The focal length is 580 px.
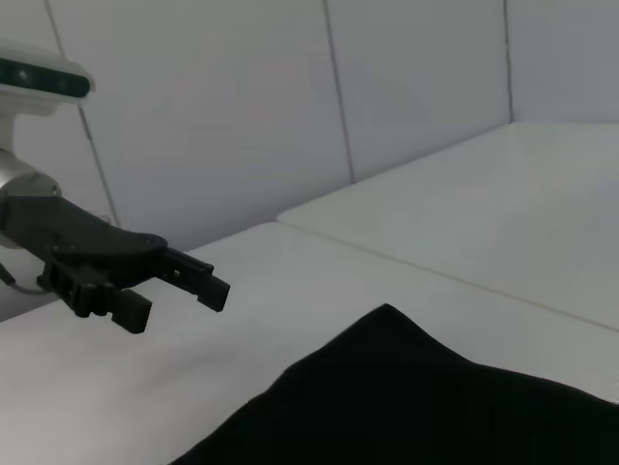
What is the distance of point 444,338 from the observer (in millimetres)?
494

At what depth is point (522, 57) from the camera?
1095 millimetres

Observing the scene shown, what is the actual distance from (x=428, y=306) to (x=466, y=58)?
2.211ft

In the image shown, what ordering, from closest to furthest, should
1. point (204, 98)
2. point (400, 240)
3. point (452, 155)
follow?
point (400, 240)
point (204, 98)
point (452, 155)

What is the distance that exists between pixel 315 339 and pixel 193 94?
449 millimetres

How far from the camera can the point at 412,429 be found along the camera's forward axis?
0.40 meters

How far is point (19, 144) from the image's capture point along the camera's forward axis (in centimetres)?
72.0

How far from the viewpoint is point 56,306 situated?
2.375 ft

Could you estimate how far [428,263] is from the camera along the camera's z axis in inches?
25.19

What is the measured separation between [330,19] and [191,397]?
654 millimetres

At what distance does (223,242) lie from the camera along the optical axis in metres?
0.84

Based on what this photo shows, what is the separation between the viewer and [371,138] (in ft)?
3.31

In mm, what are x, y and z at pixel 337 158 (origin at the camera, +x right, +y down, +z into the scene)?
(36, -128, 980)

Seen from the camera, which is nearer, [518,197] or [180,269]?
[180,269]

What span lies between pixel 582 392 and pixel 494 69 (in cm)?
84.4

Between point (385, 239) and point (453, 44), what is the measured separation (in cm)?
49.8

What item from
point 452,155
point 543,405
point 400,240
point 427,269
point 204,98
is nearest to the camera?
point 543,405

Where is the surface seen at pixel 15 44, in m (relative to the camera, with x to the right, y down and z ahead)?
(-0.356, -0.226, 0.702)

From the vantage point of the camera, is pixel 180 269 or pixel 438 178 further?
pixel 438 178

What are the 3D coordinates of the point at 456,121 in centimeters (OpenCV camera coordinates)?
(26.2, -21.1, 109.7)

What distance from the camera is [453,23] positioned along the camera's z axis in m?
1.04

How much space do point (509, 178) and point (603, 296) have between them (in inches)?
14.71

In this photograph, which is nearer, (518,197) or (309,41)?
(518,197)
